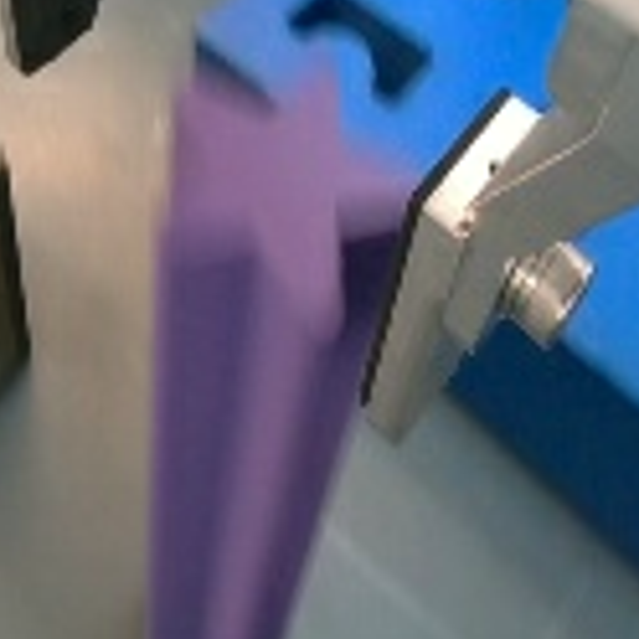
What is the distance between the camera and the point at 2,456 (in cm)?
25.7

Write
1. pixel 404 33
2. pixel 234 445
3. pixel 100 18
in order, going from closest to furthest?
1. pixel 234 445
2. pixel 404 33
3. pixel 100 18

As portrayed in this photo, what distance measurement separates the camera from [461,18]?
328mm

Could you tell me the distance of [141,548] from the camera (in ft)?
0.83

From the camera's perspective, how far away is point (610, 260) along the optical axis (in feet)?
0.92

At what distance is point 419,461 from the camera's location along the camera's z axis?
0.950 feet

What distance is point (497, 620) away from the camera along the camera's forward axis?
0.27m

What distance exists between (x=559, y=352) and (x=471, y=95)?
0.08 m

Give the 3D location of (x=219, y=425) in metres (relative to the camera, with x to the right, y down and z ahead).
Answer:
(-0.020, 0.016, 0.161)

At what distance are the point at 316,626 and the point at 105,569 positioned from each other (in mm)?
68

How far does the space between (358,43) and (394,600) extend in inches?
6.00

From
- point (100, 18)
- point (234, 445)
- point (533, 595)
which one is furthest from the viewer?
point (100, 18)

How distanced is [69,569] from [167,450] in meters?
0.10

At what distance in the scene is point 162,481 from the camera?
0.17 metres

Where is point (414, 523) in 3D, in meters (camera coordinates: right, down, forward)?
(0.031, 0.051, 0.278)

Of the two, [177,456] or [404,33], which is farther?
[404,33]

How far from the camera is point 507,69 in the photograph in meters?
0.32

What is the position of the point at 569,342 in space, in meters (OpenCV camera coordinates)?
(0.074, 0.005, 0.261)

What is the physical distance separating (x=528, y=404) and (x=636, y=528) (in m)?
0.04

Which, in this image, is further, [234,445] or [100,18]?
[100,18]

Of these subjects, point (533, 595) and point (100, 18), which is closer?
point (533, 595)

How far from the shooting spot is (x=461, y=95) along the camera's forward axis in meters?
0.30

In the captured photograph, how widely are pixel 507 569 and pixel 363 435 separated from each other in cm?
5.7
